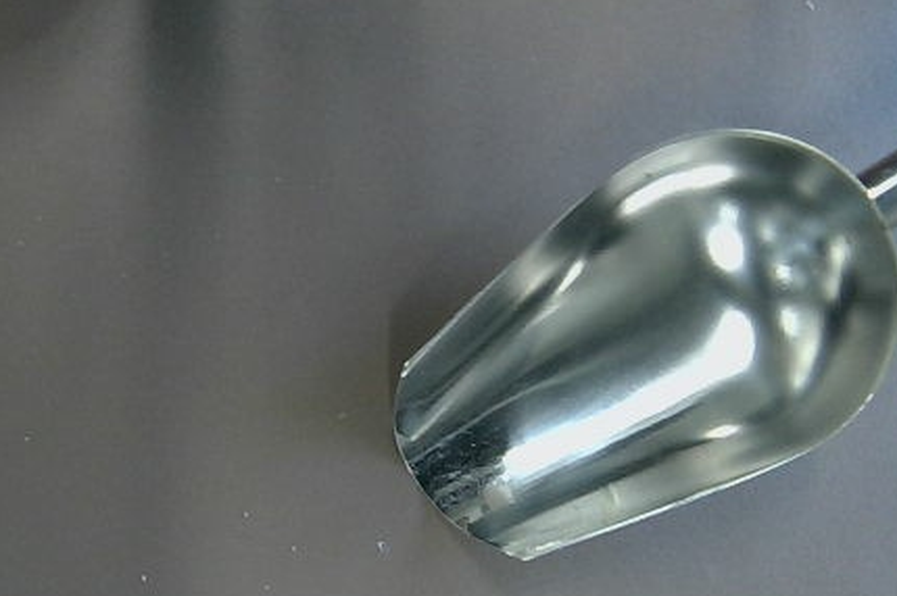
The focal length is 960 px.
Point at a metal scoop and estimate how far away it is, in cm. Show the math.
Location: (697, 326)
Edges: (649, 155), (773, 466)
Size in pixels = sqrt((773 - 649)^2 + (466 - 155)^2) = 335 px
Real size ≈ 9.7 cm
Distance = focal length * real size / size in pixels = 960 * 9.7 / 335 = 27.8 cm
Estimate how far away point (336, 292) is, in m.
0.308
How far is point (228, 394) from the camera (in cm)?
30.5
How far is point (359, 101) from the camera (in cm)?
30.8
